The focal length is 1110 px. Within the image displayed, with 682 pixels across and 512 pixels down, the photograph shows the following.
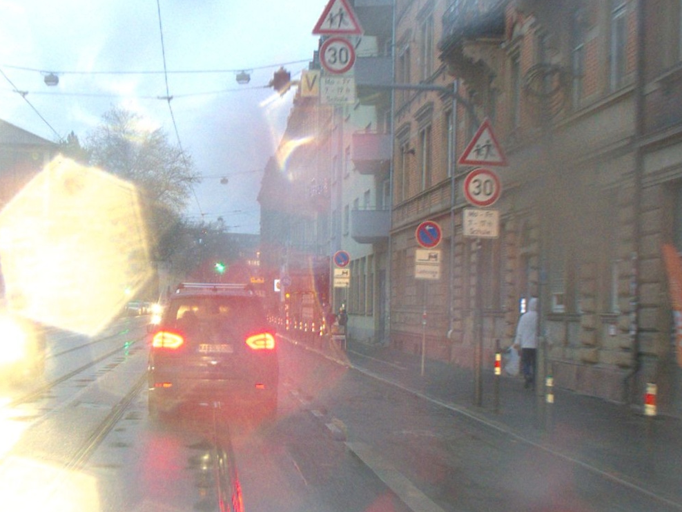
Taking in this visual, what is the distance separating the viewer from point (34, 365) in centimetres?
1984

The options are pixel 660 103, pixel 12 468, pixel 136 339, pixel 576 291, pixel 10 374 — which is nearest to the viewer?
pixel 12 468

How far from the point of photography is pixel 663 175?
17.4 metres

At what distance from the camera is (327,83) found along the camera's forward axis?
59.3 ft

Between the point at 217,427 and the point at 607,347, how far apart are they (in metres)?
8.38

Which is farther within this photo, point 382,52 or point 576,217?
point 576,217

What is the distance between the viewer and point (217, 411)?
14.6m

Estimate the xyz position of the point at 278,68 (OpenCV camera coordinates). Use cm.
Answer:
(-101, -288, 1806)

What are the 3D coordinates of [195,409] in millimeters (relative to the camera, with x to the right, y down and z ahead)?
(-1919, 1927, 14540)

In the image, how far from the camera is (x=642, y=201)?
60.0 feet

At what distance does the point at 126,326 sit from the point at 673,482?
713cm

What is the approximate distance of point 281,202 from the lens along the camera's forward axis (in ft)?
59.9

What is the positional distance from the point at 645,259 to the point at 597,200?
8.56 ft

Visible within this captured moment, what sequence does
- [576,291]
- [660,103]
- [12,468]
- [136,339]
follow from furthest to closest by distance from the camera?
[576,291], [660,103], [136,339], [12,468]

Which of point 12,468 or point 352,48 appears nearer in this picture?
point 12,468

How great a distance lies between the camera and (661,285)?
17.6 m

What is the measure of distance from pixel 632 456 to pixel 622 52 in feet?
32.3

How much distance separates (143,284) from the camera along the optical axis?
47.7 ft

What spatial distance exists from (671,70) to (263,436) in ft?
27.2

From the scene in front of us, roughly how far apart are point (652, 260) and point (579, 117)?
244cm

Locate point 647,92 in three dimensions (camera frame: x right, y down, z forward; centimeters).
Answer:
(471, -239, 1788)

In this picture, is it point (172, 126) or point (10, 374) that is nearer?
point (172, 126)

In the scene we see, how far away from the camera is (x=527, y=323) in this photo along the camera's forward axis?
70.0 feet
